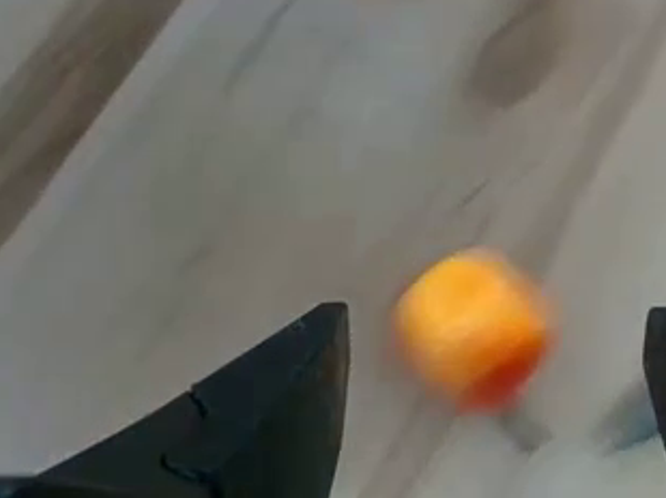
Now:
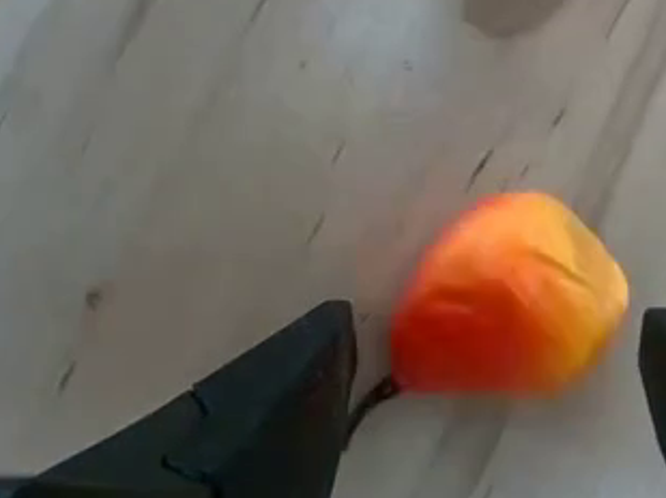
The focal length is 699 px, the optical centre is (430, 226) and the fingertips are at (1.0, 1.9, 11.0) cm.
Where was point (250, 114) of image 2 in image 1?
[303, 160]
